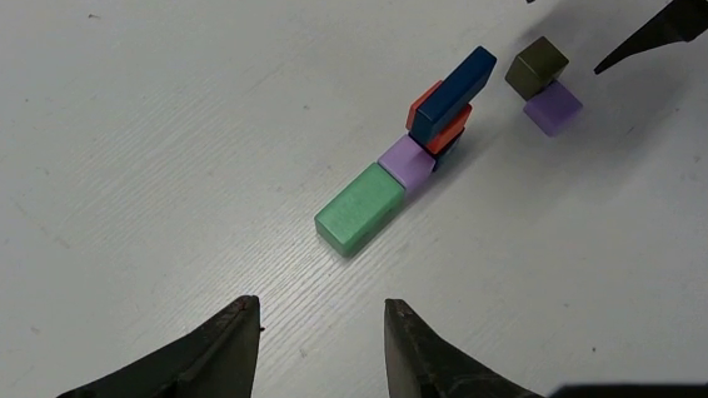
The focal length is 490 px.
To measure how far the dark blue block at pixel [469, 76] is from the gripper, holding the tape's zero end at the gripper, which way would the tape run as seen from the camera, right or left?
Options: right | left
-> right
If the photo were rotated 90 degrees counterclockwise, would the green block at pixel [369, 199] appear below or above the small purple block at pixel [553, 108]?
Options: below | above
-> below
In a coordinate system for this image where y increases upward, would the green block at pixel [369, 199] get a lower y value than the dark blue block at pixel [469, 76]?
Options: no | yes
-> yes
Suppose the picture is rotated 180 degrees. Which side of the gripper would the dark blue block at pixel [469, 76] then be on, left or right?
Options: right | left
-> left
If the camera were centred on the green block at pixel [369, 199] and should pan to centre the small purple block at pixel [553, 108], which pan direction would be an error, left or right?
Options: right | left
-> left
